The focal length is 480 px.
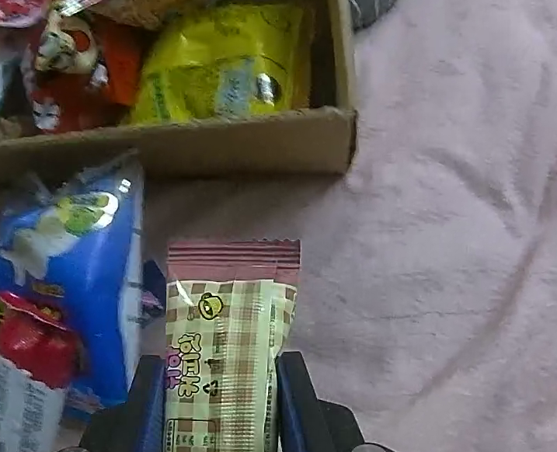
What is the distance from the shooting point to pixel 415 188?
22.7cm

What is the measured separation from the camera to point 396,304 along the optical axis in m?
0.201

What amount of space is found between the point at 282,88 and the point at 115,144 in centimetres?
7.6

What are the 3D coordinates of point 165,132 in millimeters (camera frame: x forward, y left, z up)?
(160, 38, 32)

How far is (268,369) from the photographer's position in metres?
0.108

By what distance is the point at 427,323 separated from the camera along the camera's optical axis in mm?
195

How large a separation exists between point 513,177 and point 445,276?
0.069 metres

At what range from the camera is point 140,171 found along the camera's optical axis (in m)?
0.181

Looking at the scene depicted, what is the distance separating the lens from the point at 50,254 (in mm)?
162

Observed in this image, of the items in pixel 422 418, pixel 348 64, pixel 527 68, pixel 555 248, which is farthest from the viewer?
pixel 527 68

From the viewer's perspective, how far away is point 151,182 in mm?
240

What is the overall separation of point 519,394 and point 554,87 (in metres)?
0.176

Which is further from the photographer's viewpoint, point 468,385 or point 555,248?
point 555,248

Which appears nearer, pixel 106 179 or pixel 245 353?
pixel 245 353

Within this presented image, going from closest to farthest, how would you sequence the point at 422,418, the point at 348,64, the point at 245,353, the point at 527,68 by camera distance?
1. the point at 245,353
2. the point at 348,64
3. the point at 422,418
4. the point at 527,68

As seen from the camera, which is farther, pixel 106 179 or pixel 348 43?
pixel 106 179

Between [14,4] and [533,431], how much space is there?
0.342 meters

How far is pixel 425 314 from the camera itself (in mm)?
197

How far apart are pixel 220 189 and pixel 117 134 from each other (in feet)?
0.272

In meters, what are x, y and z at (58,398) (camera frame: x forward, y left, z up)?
(0.159, 0.082, -0.065)

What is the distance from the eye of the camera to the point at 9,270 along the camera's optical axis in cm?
17.0

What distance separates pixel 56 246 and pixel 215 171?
3.38 inches

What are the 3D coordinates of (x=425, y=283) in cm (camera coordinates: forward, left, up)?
(20.4, -6.5, -2.5)
